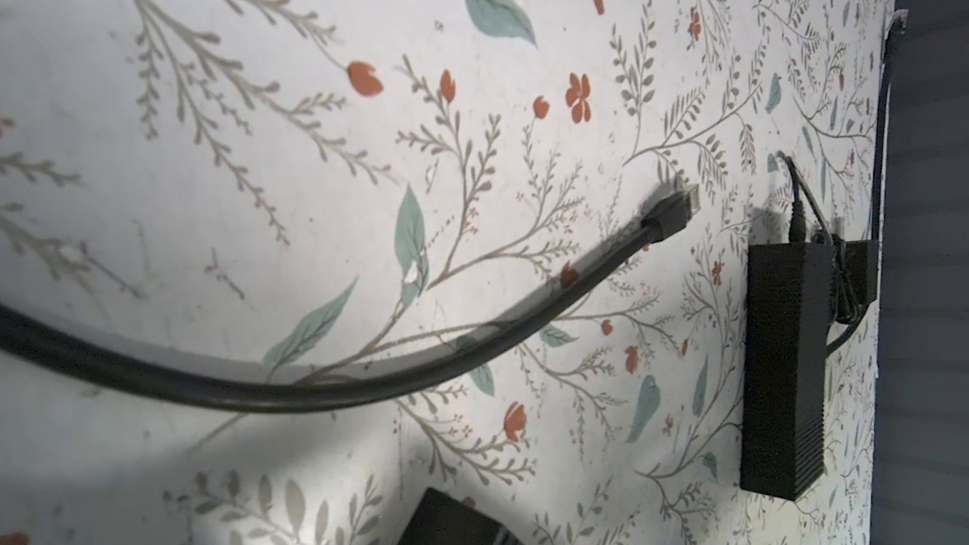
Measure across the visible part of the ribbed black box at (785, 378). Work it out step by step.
Physical span ≈ 13.8 cm
Endpoints: (781, 497), (791, 244)
Span in pixels = √((791 − 781)² + (497 − 244)²) = 253 px
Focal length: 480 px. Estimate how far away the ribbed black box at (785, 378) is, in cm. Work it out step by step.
Distance = focal length × physical span / span in pixels = 480 × 13.8 / 253 = 26.2 cm
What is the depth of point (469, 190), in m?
0.141
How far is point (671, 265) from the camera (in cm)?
22.5
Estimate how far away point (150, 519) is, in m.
0.093
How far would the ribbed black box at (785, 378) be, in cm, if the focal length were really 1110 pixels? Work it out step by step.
Distance = focal length × physical span / span in pixels = 1110 × 13.8 / 253 = 60.5 cm
